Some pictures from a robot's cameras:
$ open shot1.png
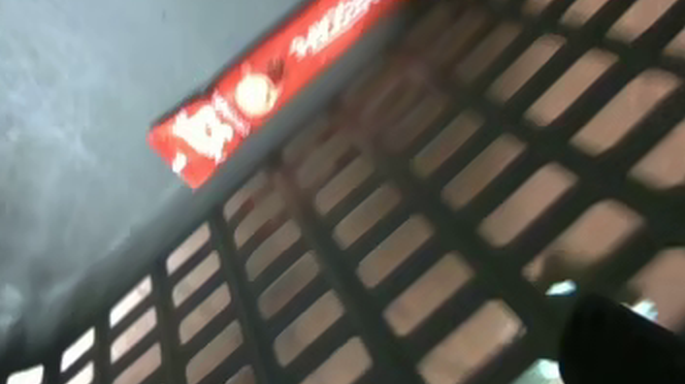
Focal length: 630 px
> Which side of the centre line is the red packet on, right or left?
left
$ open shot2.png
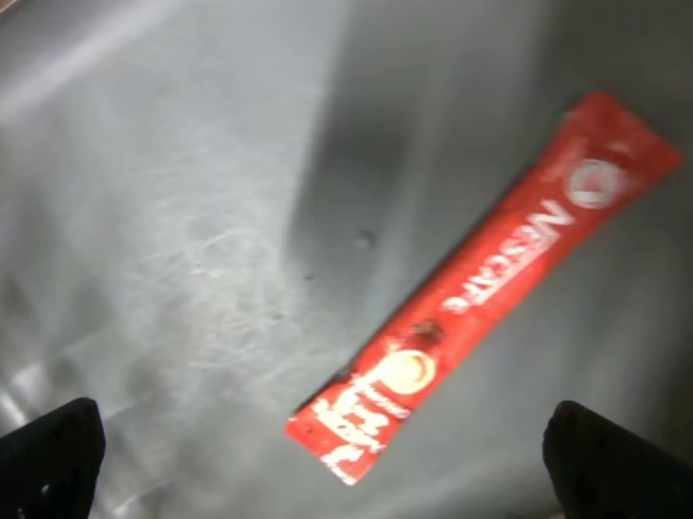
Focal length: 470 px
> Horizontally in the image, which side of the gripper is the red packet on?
right
